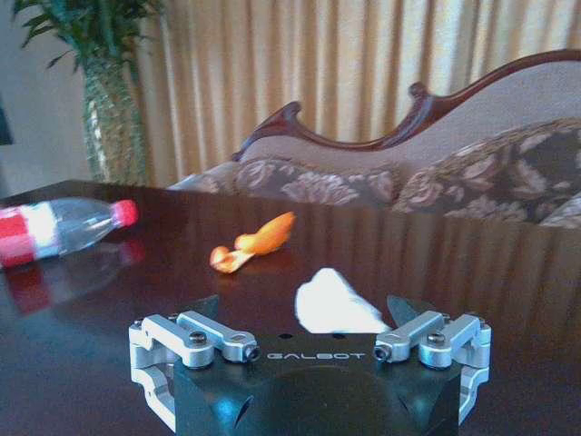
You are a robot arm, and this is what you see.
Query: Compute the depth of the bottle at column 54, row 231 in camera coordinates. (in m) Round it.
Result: 0.38 metres
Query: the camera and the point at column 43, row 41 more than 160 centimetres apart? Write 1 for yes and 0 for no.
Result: 1
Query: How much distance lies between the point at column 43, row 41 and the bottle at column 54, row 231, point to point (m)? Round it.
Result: 2.65 metres
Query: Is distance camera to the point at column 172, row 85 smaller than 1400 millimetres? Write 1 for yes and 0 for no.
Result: 0
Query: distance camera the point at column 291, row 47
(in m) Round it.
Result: 2.11 metres
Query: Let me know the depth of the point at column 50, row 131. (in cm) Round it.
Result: 245 centimetres
